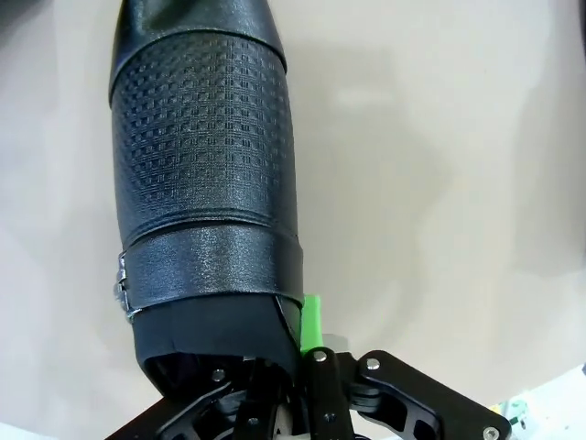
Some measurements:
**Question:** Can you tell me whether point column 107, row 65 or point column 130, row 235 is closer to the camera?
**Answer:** point column 130, row 235

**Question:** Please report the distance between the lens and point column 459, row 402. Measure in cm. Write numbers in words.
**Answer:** eight centimetres

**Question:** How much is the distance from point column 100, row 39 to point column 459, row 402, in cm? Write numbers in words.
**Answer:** twenty-two centimetres

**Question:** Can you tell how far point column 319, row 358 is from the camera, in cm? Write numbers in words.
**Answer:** eleven centimetres

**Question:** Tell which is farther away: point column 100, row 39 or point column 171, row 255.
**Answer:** point column 100, row 39

